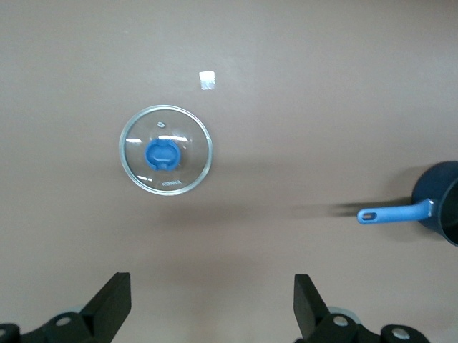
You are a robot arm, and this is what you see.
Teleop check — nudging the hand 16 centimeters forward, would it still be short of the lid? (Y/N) Y
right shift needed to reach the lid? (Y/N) N
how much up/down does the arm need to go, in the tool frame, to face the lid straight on Up 8.0 centimeters
